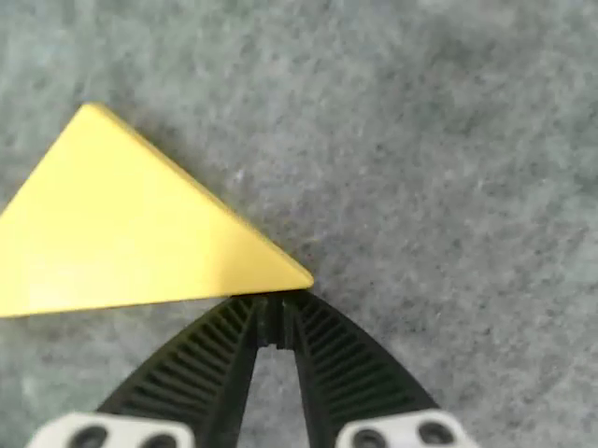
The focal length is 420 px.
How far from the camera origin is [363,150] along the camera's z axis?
0.114 meters

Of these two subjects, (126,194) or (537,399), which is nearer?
(126,194)

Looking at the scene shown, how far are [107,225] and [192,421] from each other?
2.04 inches

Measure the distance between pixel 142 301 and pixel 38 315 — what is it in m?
0.030

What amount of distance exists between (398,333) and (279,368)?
0.037m

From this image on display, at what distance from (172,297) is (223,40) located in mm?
66

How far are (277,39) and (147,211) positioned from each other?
5.4 cm

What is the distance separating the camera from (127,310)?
0.117 meters

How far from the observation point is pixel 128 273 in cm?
10.8

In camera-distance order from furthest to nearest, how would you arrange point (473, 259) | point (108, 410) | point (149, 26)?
point (473, 259) → point (149, 26) → point (108, 410)

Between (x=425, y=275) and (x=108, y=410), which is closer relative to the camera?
(x=108, y=410)

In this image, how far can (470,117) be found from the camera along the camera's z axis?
11.4 centimetres

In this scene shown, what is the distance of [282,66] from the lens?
107 mm

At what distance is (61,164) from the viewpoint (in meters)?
0.101

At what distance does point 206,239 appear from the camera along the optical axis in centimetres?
11.1

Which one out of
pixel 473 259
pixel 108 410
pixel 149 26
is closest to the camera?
pixel 108 410

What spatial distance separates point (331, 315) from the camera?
4.22 inches

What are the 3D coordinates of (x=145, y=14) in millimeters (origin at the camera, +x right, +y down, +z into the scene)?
(-35, -49, 101)

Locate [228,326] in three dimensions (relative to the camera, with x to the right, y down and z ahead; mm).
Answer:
(-16, 26, 104)

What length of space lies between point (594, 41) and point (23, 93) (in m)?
0.147

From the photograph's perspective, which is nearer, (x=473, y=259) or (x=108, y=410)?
(x=108, y=410)

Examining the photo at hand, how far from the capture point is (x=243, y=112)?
0.109 m

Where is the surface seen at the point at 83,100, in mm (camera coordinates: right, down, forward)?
(-52, -29, 105)
